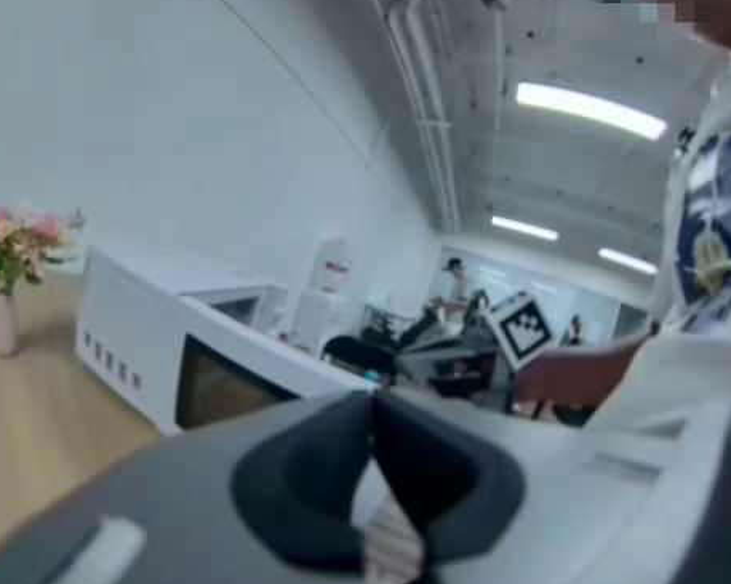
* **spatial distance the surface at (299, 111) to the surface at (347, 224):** 1.15 m.
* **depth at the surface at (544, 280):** 4.47 m.
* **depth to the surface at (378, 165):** 2.40 m.
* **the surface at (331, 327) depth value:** 2.09 m.
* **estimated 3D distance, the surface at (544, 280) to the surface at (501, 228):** 1.49 m.
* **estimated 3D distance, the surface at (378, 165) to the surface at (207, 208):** 1.91 m.
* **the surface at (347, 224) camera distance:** 2.28 m.
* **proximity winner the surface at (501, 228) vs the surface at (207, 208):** The surface at (207, 208).
